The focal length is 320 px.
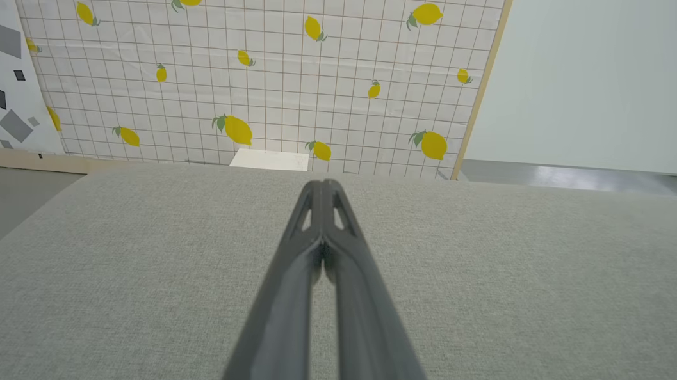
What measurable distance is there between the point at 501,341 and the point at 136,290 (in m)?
0.277

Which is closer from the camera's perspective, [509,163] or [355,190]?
[355,190]

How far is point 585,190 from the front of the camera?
472 millimetres

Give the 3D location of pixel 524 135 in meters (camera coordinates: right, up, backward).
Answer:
(0.630, 0.188, -1.123)

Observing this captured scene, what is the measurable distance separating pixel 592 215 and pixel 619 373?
0.235 meters

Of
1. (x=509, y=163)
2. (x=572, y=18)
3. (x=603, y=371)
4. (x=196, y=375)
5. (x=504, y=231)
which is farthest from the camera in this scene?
(x=509, y=163)

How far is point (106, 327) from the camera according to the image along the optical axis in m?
0.212

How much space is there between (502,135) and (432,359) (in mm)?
1065

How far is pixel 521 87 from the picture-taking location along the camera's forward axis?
1029 millimetres

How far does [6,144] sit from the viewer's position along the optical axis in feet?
2.836

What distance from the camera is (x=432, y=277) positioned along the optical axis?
286 mm

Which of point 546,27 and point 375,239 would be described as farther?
point 546,27

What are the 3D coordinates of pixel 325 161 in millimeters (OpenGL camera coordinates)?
(-42, 88, -950)

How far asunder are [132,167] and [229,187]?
0.159 meters

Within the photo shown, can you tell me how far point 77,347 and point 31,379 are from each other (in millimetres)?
29

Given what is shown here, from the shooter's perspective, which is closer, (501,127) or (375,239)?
(375,239)

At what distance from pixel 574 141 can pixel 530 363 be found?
3.862 ft

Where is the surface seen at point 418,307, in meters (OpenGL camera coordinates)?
(0.061, -0.091, -0.259)

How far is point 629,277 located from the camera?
31.5 centimetres

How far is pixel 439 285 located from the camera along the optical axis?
11.00 inches

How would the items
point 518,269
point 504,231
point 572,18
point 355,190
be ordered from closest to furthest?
1. point 518,269
2. point 504,231
3. point 355,190
4. point 572,18

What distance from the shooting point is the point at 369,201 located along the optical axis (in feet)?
1.253

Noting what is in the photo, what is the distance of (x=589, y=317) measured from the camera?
26.9 cm
